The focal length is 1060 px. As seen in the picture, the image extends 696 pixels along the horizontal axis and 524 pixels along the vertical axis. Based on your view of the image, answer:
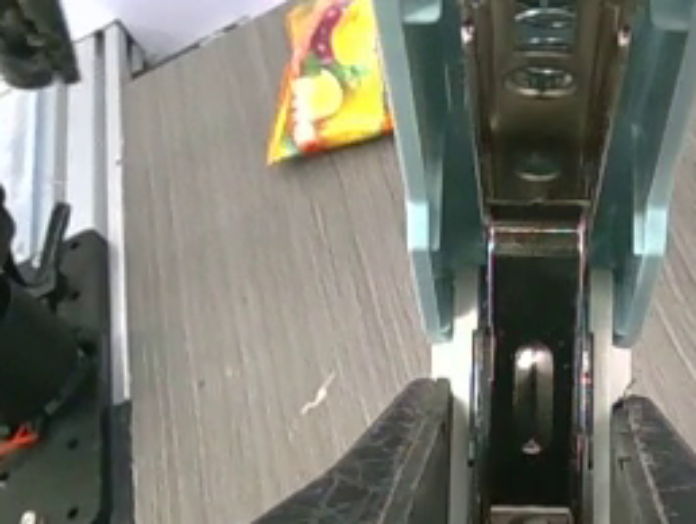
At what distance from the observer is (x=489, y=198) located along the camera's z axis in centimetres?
12.4

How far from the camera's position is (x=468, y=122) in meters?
0.114

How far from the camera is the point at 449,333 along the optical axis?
0.138 m

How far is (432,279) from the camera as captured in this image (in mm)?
127

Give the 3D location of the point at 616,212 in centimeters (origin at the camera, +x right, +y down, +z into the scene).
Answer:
(3.2, -0.6, 12.3)

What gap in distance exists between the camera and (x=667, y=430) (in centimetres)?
12.0

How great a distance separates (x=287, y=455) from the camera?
0.487 metres

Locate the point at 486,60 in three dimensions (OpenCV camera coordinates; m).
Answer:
(0.014, -0.020, 0.105)

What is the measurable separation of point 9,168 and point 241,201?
0.691 feet

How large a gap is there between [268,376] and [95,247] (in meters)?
0.165

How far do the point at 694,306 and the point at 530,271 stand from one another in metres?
0.325

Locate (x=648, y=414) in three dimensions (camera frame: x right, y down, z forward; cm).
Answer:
(3.7, 1.9, 12.6)

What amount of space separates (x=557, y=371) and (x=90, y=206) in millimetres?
577

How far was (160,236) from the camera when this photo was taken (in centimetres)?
62.7

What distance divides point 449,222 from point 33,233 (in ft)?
1.932

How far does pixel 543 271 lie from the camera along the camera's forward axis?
4.94 inches

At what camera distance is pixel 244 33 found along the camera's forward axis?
0.712 metres
